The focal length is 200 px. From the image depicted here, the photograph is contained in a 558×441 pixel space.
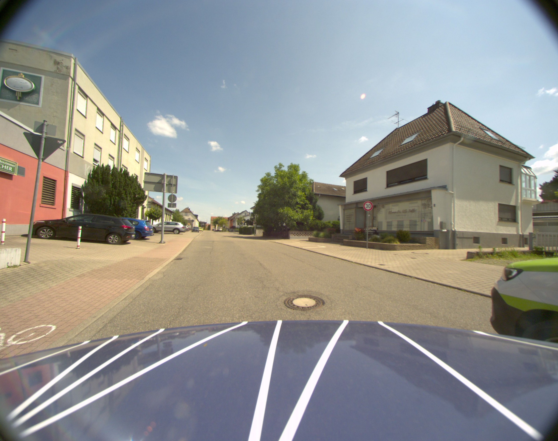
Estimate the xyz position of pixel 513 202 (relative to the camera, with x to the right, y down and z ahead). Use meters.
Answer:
(18.50, -1.55, 15.49)

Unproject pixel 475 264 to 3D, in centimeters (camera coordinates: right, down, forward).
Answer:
(734, 157, 738)

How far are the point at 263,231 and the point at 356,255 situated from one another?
2987cm

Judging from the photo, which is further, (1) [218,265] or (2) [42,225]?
(2) [42,225]

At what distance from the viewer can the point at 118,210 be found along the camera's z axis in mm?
14421

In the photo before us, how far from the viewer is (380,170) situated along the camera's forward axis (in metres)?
17.8

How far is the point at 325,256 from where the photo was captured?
9980 mm

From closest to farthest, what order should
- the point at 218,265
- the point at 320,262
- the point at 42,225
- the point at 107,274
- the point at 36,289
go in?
the point at 36,289 → the point at 107,274 → the point at 218,265 → the point at 320,262 → the point at 42,225

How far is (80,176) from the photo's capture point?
1379 cm

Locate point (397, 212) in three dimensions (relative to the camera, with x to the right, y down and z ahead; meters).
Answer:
(9.27, -0.80, 15.47)

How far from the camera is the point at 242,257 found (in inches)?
381

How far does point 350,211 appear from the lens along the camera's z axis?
20294 millimetres

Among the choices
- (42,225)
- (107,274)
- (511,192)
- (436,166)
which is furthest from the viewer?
(511,192)

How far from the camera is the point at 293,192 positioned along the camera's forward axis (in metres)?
25.4

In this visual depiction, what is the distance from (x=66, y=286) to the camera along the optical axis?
465 centimetres

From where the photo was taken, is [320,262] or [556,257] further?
[556,257]

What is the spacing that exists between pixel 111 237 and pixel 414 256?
1552cm

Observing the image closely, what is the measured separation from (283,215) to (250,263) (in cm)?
1500

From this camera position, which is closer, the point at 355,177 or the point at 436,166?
the point at 436,166

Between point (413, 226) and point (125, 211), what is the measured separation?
21.5 m

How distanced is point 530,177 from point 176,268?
27134 millimetres

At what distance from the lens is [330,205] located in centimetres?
2916

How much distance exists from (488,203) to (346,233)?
35.1ft
